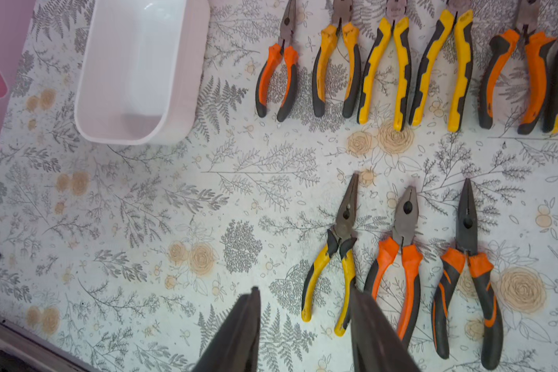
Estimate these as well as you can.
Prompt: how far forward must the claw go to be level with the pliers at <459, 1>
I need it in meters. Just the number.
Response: 0.272

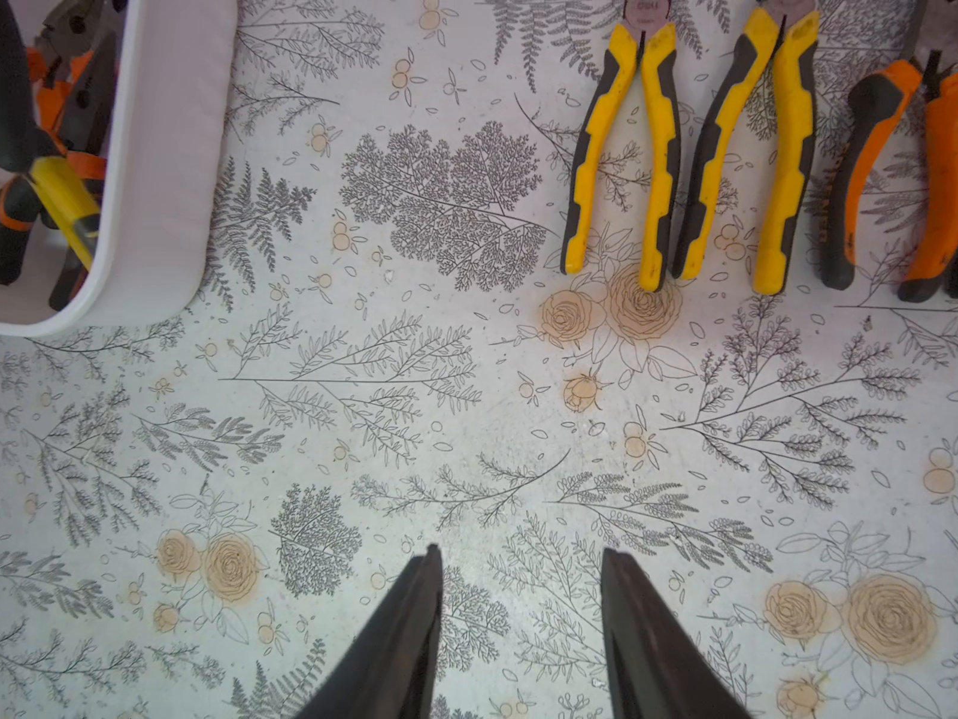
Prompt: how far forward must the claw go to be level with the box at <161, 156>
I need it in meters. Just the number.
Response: 0.170

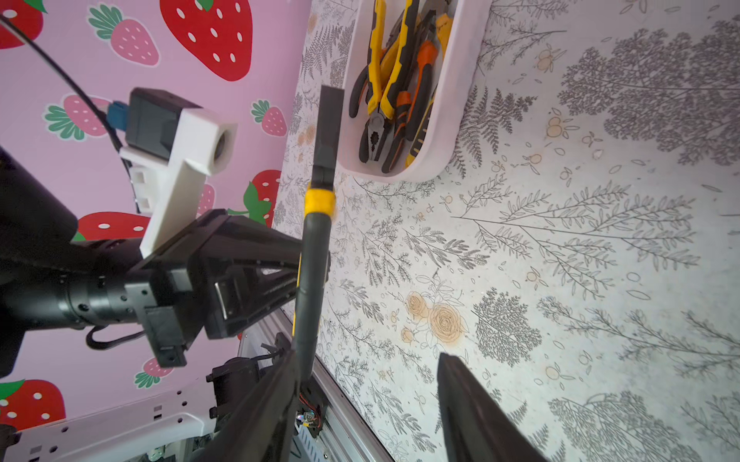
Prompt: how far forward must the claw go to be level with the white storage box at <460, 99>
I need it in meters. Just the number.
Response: 0.230

